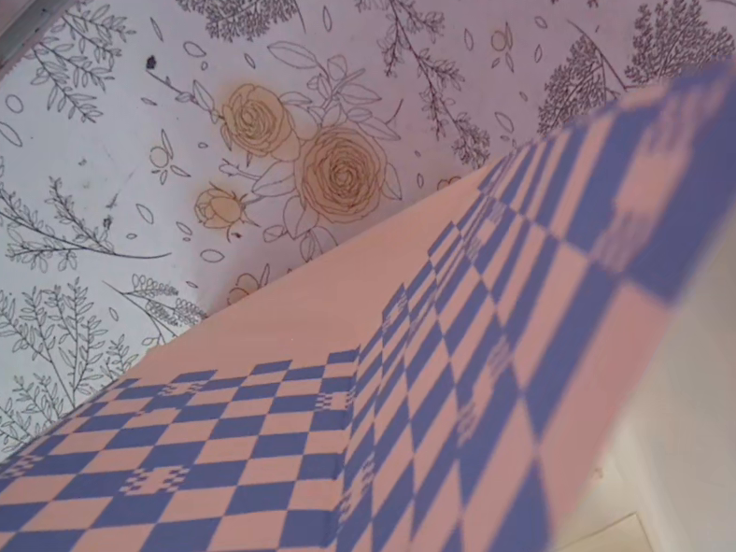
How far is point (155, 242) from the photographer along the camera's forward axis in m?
0.309

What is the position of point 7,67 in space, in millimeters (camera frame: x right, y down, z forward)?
(-138, -73, 308)

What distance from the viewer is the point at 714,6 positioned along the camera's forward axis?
0.300m

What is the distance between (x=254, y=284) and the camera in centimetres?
31.0

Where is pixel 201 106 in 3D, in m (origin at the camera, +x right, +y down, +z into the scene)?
(-0.066, -0.063, 0.306)

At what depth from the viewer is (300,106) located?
12.02 inches

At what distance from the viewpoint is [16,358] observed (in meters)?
0.313

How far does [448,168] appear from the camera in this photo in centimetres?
30.7

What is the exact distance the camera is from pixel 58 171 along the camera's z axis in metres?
0.308

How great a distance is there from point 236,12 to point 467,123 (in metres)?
0.104

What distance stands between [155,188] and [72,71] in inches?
1.96

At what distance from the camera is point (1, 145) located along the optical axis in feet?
1.008

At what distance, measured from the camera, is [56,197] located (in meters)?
0.308

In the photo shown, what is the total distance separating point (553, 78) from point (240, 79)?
0.139 metres

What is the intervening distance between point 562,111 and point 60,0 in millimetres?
213

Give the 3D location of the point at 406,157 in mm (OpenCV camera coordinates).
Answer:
(21, -48, 306)
